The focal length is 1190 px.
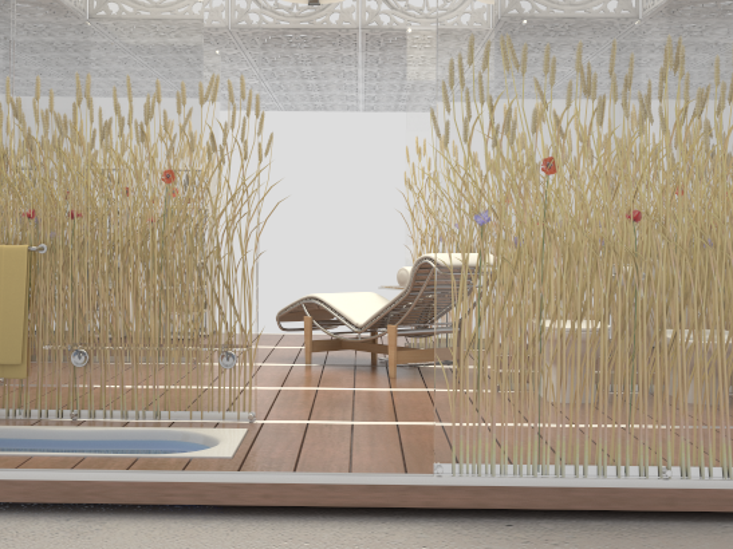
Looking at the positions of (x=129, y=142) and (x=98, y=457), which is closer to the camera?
(x=98, y=457)

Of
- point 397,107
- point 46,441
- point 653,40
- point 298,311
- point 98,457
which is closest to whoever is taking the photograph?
point 653,40

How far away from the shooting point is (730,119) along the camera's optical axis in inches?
181

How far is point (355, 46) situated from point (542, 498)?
25.6 feet

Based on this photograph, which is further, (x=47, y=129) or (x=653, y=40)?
(x=47, y=129)

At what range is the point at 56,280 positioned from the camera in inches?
231

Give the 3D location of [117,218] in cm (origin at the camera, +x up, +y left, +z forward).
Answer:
(28, 123, 586)

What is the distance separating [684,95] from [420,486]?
1.83 metres

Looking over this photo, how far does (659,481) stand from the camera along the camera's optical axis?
4679mm

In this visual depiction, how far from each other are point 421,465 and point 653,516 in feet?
3.05

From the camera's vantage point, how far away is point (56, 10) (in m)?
5.82

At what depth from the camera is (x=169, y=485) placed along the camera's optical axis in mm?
4673

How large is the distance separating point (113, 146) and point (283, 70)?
789 centimetres

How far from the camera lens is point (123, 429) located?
18.5 feet

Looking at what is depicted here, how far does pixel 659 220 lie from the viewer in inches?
182

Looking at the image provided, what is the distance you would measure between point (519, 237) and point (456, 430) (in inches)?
30.8

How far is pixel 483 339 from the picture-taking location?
15.2 ft

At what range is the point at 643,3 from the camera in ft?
15.1

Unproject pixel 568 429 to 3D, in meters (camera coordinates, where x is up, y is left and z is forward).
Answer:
(-0.59, -0.78, 4.65)

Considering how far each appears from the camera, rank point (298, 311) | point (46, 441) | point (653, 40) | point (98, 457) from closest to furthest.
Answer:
point (653, 40) → point (98, 457) → point (46, 441) → point (298, 311)

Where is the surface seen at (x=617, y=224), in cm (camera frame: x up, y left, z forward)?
(20, -97, 462)

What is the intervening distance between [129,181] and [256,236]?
689 millimetres
